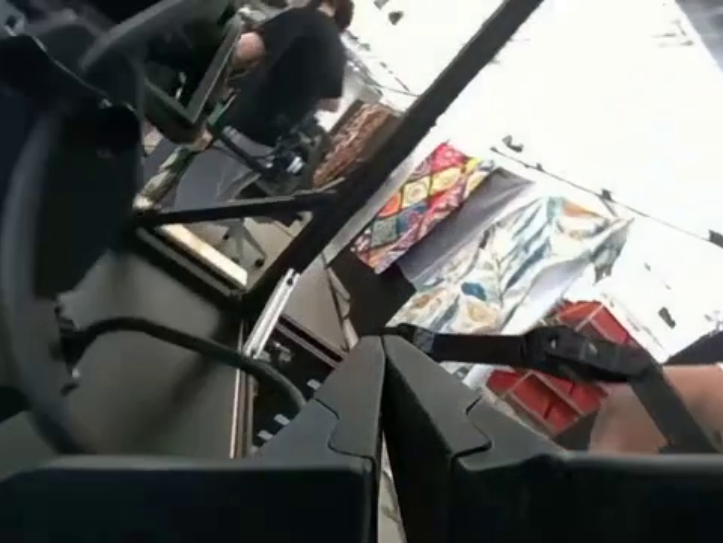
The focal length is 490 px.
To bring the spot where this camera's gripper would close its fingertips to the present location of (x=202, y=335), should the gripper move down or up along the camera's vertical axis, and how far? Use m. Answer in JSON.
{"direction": "down", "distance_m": 0.063}

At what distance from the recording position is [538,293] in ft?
8.76

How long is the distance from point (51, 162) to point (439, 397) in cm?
12.2

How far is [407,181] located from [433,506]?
502.2 centimetres

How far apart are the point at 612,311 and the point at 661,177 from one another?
1532 mm

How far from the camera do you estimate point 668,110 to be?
3.15 metres

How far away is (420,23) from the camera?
4.88 metres

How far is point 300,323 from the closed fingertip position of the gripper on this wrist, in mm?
754

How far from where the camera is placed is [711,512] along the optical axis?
36 mm

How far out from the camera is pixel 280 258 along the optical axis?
728 mm

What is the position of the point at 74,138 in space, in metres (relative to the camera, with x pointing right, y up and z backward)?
(-0.079, 0.037, -0.131)

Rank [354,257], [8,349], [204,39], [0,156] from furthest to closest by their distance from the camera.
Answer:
[354,257] → [204,39] → [8,349] → [0,156]

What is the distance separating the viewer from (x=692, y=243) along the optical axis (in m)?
3.57

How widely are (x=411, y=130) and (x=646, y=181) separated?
3.58m

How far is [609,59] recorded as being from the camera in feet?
10.89

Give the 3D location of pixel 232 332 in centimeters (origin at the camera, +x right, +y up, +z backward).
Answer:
(-18.3, -8.6, -68.3)

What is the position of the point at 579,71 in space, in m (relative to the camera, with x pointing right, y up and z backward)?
(1.560, 1.433, -3.564)

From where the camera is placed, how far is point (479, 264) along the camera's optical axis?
325.4cm

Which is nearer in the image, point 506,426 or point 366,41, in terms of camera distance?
point 506,426

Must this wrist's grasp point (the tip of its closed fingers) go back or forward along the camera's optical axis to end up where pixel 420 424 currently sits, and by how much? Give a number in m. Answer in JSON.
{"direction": "back", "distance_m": 0.037}

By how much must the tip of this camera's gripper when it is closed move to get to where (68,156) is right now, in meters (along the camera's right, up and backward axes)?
(-0.087, 0.052, -0.022)

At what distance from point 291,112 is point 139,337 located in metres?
1.58

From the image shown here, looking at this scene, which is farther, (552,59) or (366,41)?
(366,41)

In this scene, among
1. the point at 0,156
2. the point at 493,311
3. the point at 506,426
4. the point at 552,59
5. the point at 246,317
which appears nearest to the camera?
the point at 506,426

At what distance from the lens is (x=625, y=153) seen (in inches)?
142.65

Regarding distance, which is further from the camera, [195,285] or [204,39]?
[195,285]

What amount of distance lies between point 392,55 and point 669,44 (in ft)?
8.88
